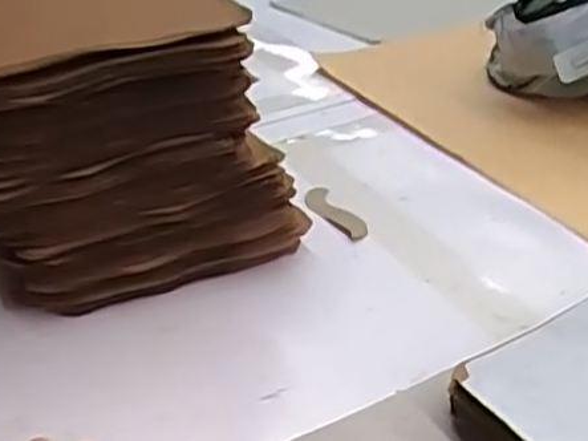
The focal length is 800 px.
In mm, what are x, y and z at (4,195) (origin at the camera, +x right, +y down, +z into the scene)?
(-164, -14, 453)

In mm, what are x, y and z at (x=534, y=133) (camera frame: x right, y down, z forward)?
(222, -80, 741)

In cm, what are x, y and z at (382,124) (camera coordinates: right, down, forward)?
(8.2, -8.9, 73.6)

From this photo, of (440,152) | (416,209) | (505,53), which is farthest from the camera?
(505,53)

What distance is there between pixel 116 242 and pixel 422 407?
209mm

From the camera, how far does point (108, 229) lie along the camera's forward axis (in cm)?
49.0

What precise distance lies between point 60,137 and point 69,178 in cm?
2.5

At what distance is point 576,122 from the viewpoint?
0.74 metres

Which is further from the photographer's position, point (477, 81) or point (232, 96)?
point (477, 81)

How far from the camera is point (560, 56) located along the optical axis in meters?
0.71

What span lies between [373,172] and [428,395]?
265 mm

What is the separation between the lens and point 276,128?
2.445ft

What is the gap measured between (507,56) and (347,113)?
6.44 inches

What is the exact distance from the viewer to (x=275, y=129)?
743mm

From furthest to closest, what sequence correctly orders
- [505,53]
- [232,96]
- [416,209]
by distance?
[505,53] > [416,209] > [232,96]

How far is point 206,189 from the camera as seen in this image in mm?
506

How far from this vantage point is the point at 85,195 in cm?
47.4

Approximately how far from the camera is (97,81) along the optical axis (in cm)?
44.7

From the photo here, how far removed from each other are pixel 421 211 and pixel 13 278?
0.30 metres

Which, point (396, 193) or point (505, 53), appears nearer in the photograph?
point (396, 193)

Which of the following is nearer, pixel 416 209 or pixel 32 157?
pixel 32 157

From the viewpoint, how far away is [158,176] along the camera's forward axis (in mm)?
487

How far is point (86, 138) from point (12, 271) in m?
0.10
